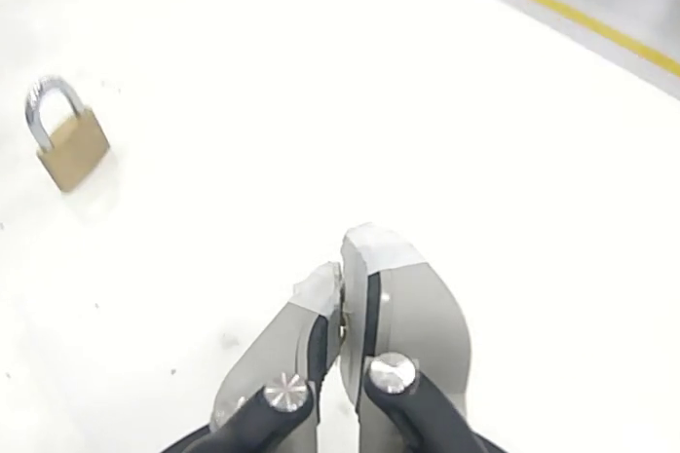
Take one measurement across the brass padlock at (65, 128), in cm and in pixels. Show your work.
True span ≈ 3.8 cm
Opposite edges: (38, 145), (91, 112)
Span in pixels = √((91 - 38)² + (145 - 112)²) = 62 px
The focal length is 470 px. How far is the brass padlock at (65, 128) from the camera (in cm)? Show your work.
Depth = focal length · true span / span in pixels = 470 · 3.8 / 62 = 28.8 cm
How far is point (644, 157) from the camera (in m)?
0.30
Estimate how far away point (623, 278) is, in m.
0.25
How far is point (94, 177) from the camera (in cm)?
28.7
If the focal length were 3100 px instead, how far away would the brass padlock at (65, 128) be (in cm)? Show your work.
Depth = focal length · true span / span in pixels = 3100 · 3.8 / 62 = 190.0 cm
